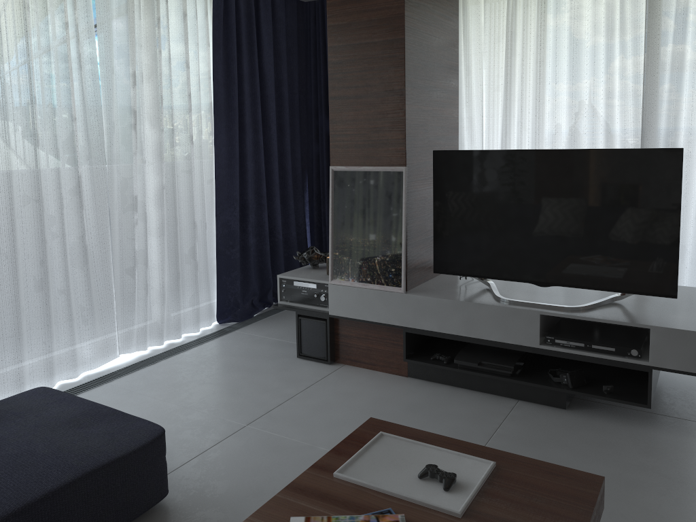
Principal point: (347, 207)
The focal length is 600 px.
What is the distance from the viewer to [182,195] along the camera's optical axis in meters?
4.18

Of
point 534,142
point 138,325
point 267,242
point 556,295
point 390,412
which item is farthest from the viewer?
point 267,242

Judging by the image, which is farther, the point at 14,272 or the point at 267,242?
the point at 267,242

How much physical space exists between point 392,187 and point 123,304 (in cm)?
186

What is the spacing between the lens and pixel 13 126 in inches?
125

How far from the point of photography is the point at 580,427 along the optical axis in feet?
9.19

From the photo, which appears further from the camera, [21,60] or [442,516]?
[21,60]

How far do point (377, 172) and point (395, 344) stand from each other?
39.1 inches

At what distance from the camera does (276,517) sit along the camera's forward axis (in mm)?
1626

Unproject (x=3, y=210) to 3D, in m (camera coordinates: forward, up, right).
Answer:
(3.12, -0.02, -1.79)

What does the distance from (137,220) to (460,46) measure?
106 inches

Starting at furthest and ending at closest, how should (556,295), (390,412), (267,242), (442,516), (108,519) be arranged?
1. (267,242)
2. (556,295)
3. (390,412)
4. (108,519)
5. (442,516)

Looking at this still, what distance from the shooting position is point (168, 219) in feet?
13.4

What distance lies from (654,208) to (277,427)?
6.76 ft

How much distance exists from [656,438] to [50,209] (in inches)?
129

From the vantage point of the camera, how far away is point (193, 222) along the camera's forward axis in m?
4.20

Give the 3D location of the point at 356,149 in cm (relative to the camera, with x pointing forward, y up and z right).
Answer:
(345, 33, 5)

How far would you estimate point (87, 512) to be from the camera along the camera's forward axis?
1952mm

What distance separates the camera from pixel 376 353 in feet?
11.6

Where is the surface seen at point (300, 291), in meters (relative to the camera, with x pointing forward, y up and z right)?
(3.78, -0.53, -0.30)

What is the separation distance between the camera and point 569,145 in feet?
13.9

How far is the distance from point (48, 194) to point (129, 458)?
5.98 ft
